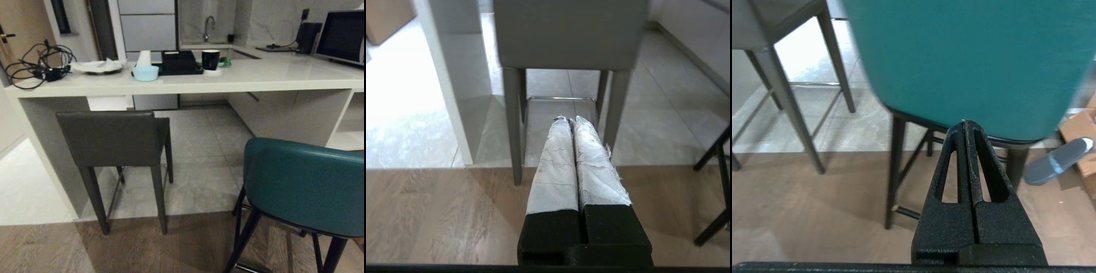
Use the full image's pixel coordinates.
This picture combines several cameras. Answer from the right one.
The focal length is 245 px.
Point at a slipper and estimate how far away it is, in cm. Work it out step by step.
Pixel: (1055, 161)
Opposite edges: (1024, 180), (1094, 141)
Size in pixels = sqrt((1094 - 1024)**2 + (180 - 141)**2) = 80 px
True size ~ 29.7 cm
Distance = focal length * true size / size in pixels = 245 * 29.7 / 80 = 91.0 cm
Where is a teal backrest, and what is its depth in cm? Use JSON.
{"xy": [974, 61], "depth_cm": 30.5}
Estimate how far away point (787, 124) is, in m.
1.19
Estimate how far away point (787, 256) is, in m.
0.76
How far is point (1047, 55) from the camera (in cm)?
27.4
